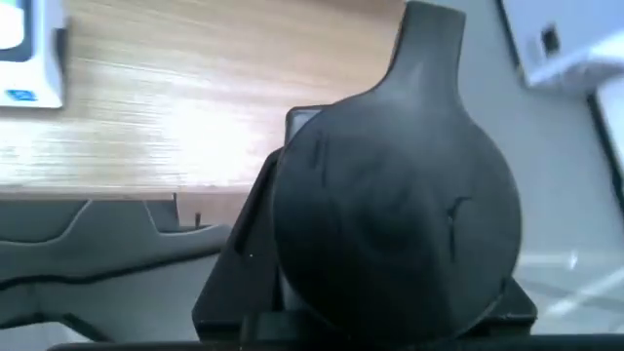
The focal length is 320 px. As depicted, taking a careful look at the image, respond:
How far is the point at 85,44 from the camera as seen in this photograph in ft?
1.09

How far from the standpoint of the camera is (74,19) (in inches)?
13.18
